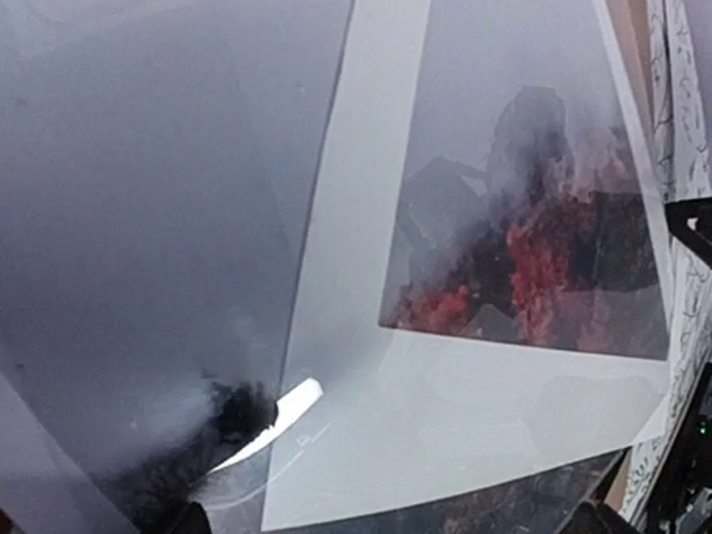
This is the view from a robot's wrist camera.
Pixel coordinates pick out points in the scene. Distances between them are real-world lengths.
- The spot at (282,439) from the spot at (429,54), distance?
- 10.8 cm
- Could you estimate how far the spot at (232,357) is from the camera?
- 10.5 cm
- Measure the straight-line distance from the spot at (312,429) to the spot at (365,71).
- 8.7 cm
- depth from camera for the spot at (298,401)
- 11.7 cm
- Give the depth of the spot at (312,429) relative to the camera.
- 12.0 cm
